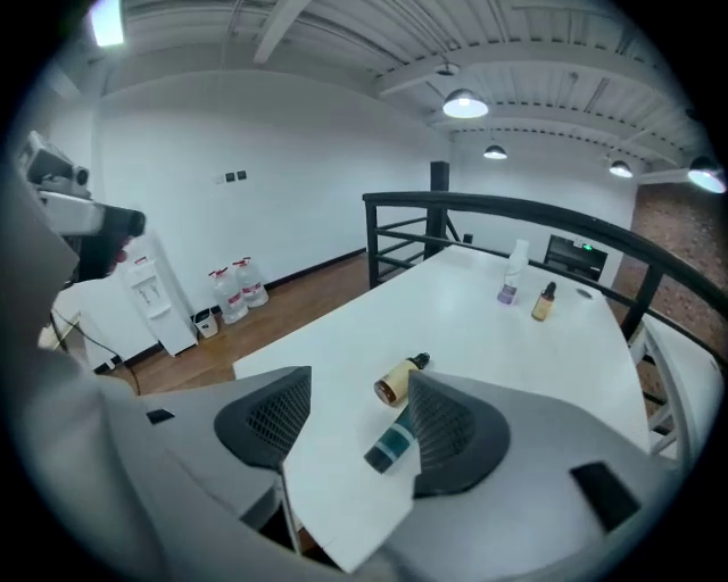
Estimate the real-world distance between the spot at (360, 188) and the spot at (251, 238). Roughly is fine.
~6 feet
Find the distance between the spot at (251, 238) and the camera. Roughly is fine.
~6 feet
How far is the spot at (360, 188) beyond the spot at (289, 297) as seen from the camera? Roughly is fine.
~2 feet
